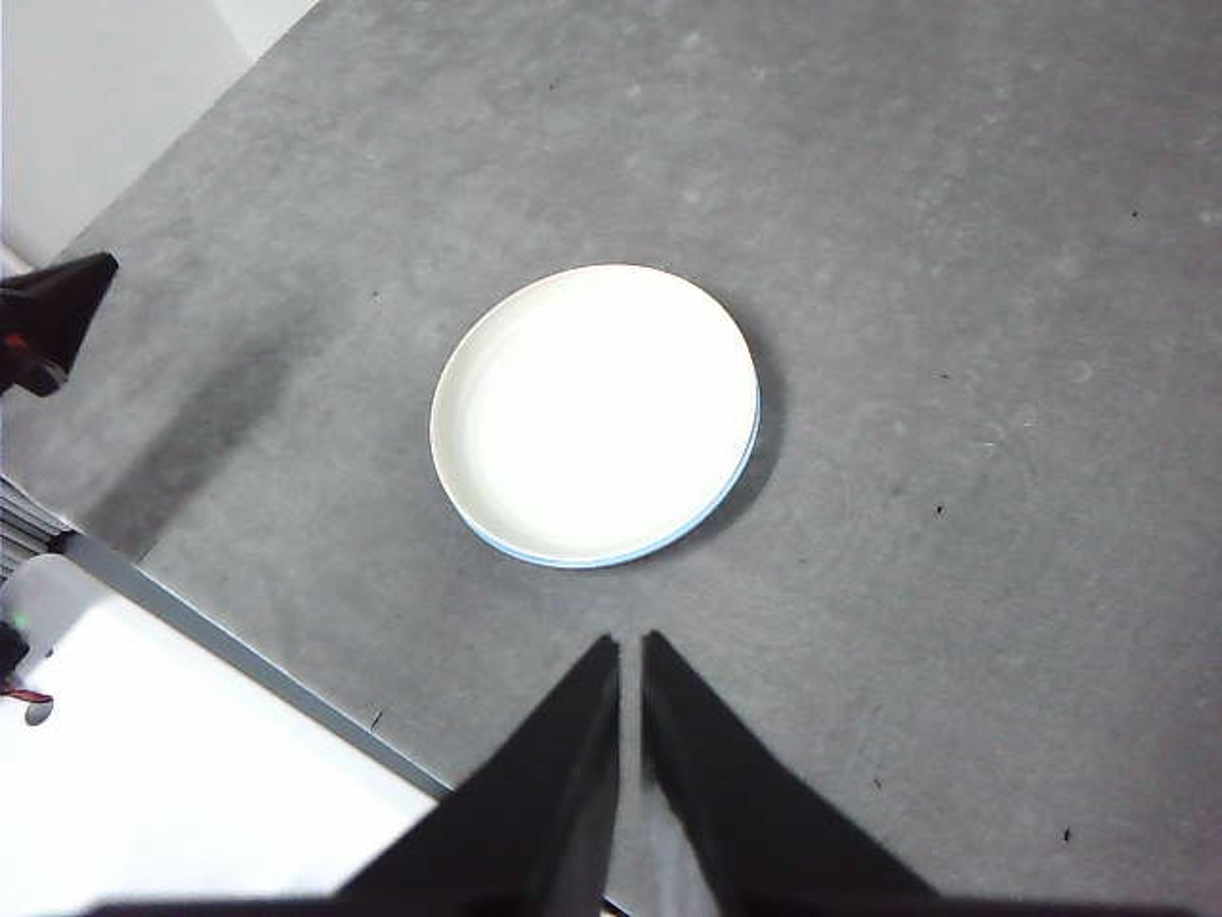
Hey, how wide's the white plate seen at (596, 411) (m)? 0.202 meters
